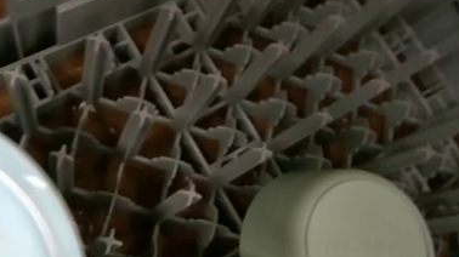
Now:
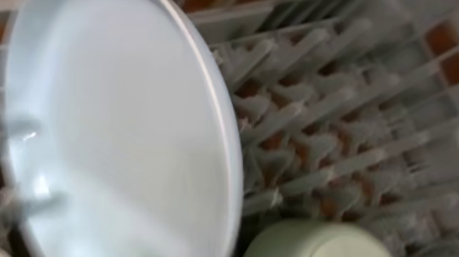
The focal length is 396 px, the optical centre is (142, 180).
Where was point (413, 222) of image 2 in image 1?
[430, 153]
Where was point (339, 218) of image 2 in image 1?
[349, 162]
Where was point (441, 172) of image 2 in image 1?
out of view
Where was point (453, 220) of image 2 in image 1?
out of view
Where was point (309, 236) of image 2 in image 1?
[306, 189]
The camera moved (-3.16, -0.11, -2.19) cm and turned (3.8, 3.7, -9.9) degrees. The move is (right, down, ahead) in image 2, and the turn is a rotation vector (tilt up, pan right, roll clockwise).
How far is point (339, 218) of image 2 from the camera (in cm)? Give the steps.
Match in image 1: (349, 162)
Lens distortion: small
Corrected for the turn = (349, 162) rotated by (-3.8, -3.7, 9.9) degrees = (316, 221)
Parallax in x = 316 - 339 = -23 px
Pixels from centre = 316 - 142 = 174 px
Depth = (focal length * move right - pixels from centre * move ahead) / parallax = (396 * (-3.16) - 174 * (-2.19)) / (-23) = (-1251.36 - (-381.06)) / (-23) = -870.3 / (-23) = 37.8 cm
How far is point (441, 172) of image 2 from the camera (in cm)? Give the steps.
Match in image 1: out of view, so can't triangulate
Depth ≈ 40.6 cm
